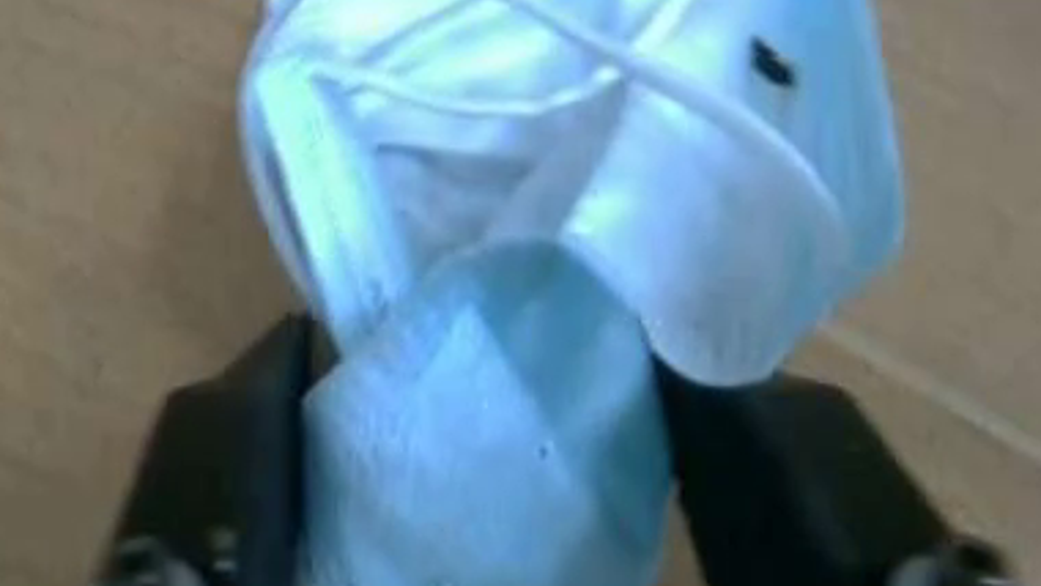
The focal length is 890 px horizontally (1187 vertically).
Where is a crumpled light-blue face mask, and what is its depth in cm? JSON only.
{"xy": [538, 171], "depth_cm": 13.4}
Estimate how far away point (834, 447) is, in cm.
9.8
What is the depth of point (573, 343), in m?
0.116
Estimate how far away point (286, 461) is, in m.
0.111
